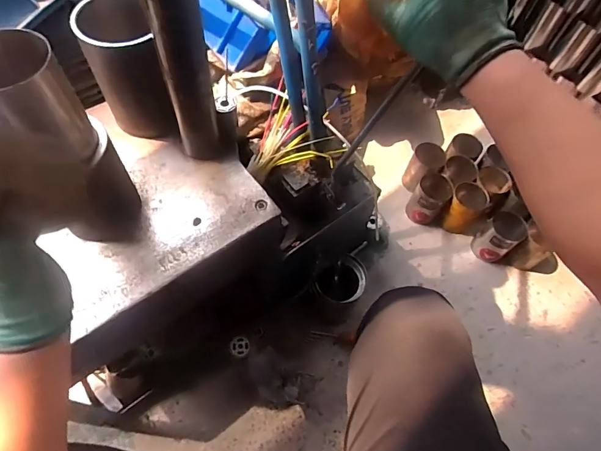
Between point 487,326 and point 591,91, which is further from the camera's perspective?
point 591,91

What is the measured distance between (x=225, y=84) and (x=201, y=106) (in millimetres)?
289

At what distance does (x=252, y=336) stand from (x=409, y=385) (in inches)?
21.75

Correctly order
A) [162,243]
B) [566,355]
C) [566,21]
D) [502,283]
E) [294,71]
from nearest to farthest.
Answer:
[162,243] < [294,71] < [566,355] < [502,283] < [566,21]

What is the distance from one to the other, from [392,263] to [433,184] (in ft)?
0.839

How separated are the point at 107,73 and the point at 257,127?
1.056 feet

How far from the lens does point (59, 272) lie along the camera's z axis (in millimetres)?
355

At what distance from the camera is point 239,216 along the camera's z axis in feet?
2.099

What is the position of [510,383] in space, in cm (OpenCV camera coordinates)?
(50.2, 37.7, 96.3)

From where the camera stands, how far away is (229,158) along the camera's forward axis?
0.687 metres

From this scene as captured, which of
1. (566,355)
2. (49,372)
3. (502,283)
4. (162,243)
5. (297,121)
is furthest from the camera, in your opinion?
(502,283)

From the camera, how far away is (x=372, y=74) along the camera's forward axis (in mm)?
1237

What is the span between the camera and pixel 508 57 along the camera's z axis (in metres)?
0.353

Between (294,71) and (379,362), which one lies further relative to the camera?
(294,71)

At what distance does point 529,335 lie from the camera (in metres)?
1.003

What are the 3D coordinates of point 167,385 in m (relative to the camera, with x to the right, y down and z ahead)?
(-0.295, 0.355, 0.894)

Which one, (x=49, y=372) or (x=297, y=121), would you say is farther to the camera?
(x=297, y=121)

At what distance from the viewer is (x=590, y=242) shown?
0.346 m

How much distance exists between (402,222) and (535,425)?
583mm

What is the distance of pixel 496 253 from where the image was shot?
105.9 centimetres

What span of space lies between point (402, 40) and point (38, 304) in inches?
15.04

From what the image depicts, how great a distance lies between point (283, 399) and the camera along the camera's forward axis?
34.10 inches

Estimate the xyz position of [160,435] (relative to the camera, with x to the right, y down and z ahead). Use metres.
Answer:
(-0.297, 0.446, 0.859)
